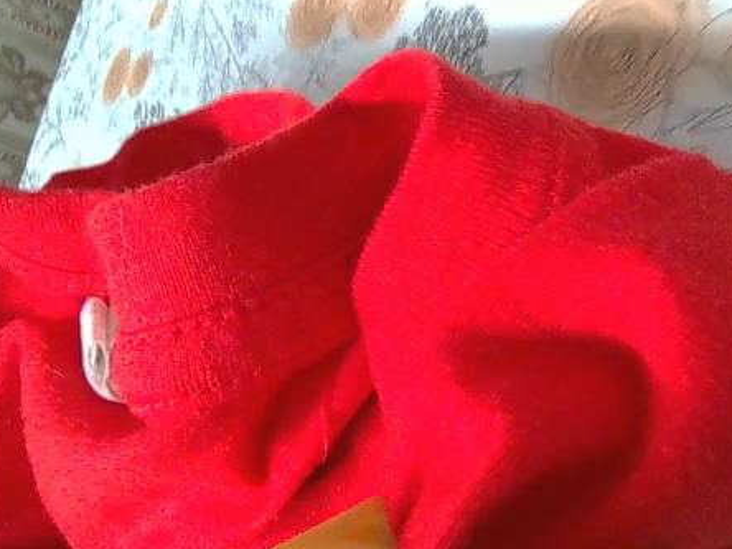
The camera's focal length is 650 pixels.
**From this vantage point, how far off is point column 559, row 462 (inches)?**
It's about 2.3 inches away.

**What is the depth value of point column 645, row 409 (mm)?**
Somewhere near 59 millimeters.

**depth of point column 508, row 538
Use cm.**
Approximately 6.3 centimeters.

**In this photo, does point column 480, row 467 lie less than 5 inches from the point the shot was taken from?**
Yes.

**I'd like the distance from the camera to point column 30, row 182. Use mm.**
Depth: 526 millimeters.

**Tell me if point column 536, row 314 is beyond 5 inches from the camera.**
No.

